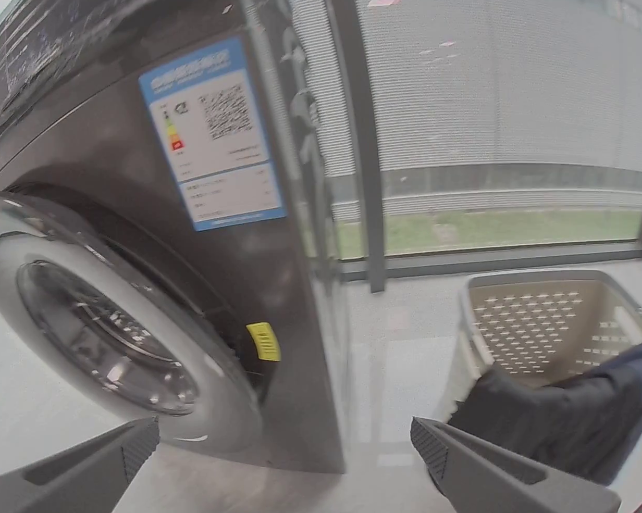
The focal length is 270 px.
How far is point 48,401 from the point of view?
65.6 cm

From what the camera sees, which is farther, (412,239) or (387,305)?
(412,239)

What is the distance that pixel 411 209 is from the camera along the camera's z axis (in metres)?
1.009

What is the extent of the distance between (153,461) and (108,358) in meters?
0.395

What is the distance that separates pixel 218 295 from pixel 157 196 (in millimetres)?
94

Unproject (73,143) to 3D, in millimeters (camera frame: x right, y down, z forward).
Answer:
(-177, -90, 143)

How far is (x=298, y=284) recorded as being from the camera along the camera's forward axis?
204 mm

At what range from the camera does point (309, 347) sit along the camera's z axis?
243 millimetres

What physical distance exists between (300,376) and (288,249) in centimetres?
15.7

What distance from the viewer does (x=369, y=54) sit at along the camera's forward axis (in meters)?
0.743

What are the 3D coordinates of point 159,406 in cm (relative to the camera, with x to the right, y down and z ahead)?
(-26.7, 25.1, 36.1)

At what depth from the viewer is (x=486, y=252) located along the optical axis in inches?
41.14

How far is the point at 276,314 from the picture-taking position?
0.731 feet

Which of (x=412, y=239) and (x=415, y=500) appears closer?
(x=415, y=500)

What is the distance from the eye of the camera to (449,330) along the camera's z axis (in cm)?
80.9

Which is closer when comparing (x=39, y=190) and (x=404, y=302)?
(x=39, y=190)

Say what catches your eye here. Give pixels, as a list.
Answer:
- draped clothes [565, 416]
- basket [552, 323]

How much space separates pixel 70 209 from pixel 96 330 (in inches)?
13.87
